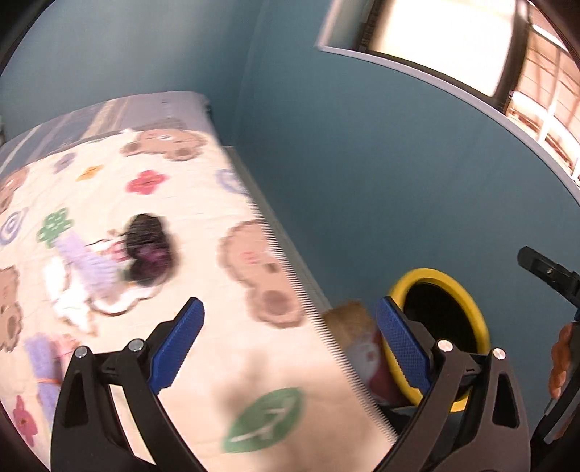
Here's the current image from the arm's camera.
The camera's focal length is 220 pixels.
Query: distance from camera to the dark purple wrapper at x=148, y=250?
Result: 239 mm.
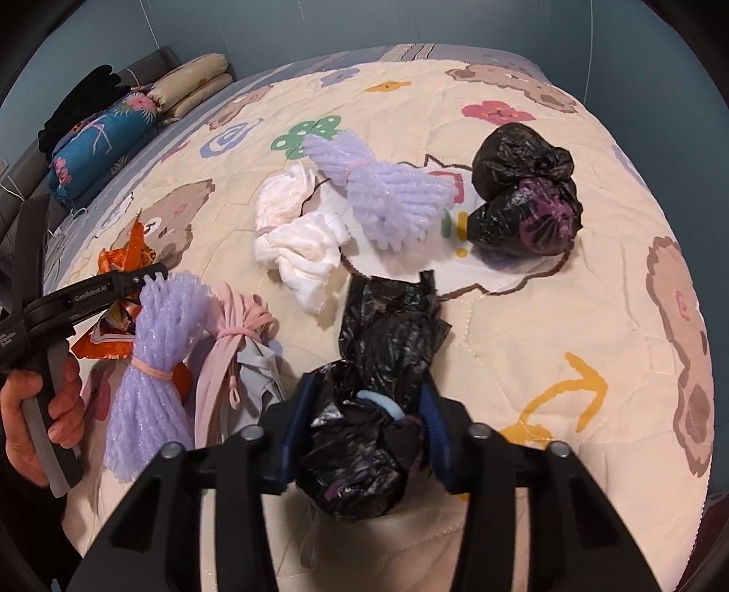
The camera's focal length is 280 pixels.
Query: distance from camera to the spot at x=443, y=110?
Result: 259 mm.
